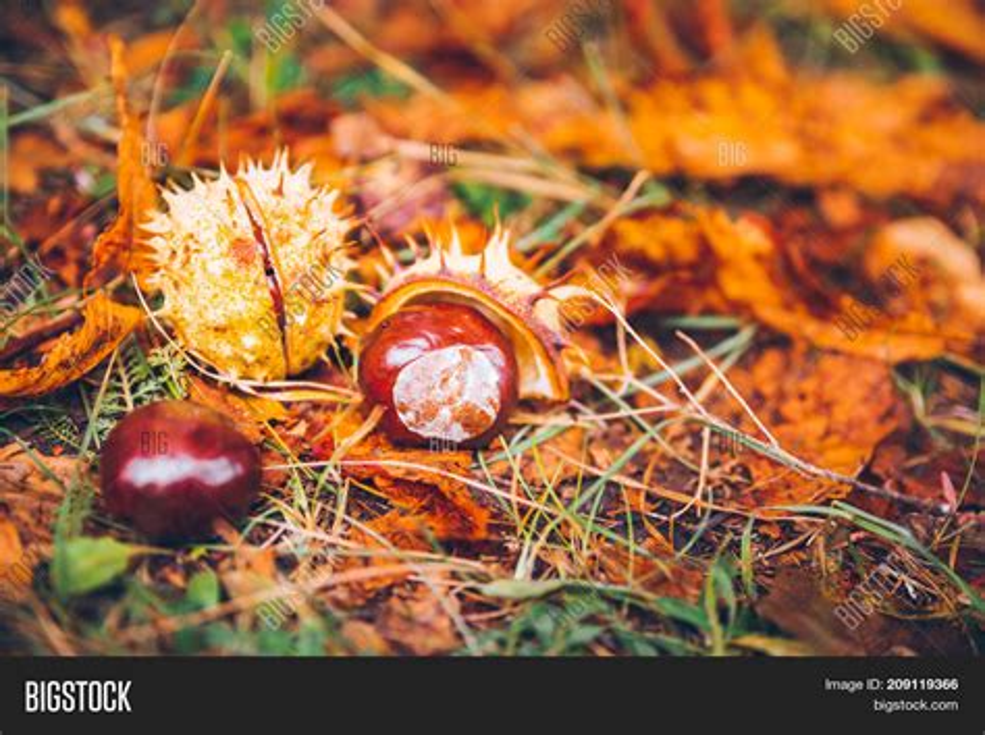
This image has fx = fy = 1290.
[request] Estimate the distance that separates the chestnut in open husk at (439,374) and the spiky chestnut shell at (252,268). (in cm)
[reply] Approx. 4.7 centimetres.
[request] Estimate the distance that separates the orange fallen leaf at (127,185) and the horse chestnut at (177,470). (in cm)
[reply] Approx. 8.2 centimetres.
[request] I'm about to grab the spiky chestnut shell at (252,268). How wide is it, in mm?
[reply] Approx. 48 millimetres.
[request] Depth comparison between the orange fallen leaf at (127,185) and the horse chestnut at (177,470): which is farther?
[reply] The orange fallen leaf.
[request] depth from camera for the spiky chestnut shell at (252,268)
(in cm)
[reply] Approx. 28.0 centimetres.
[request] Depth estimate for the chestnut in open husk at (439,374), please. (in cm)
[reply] Approx. 28.5 centimetres.
